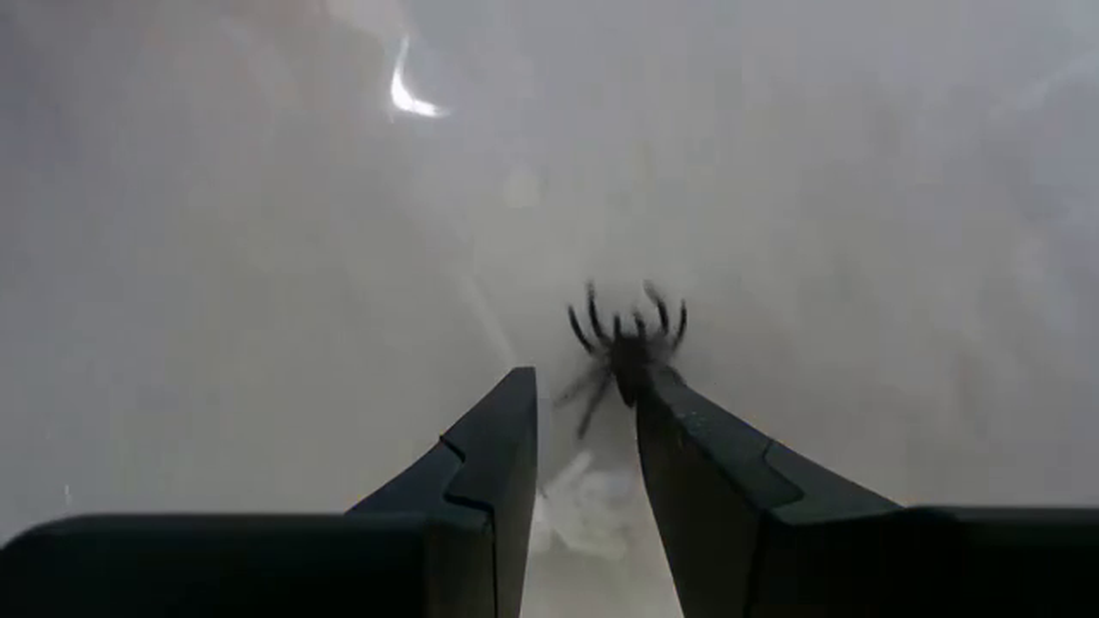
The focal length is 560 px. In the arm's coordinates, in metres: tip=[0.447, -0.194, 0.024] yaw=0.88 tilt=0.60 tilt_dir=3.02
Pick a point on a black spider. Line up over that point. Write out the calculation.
Black spider: at (622, 351)
Spot straight below the gripper: (613, 401)
Error right in the picture ~ 0.002 m
Error up in the picture ~ 0.011 m
Picture right, in the arm's axes = (cos(yaw), sin(yaw)) = (cos(0.88), sin(0.88)) = (0.637, 0.771)
Picture up, in the arm's axes = (-sin(yaw), cos(yaw)) = (-0.771, 0.637)
Move = error right * picture right + error up * picture up = 0.002 * (0.637, 0.771) + 0.011 * (-0.771, 0.637) = (-0.007, 0.009) m
Target = tip + move = (0.447, -0.194) + (-0.007, 0.009) = (0.440, -0.185) m
Length of the move = sqrt((-0.007)**2 + 0.009**2) = 0.011 m
Lined up before moving (within 0.02 m)? 0.011 < 0.02, so yes
